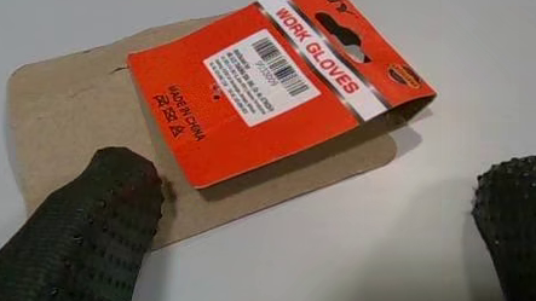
Let's figure out how wide the label seen at (255, 74) is. Measure in metres.
=> Around 0.017 meters.
Guess how far the brown card seen at (73, 104) is from the lens. Measure in metres.
=> Around 0.122 meters.
How far is the label seen at (255, 74) from where the picture was taken, in metres?
=> Around 0.116 meters.
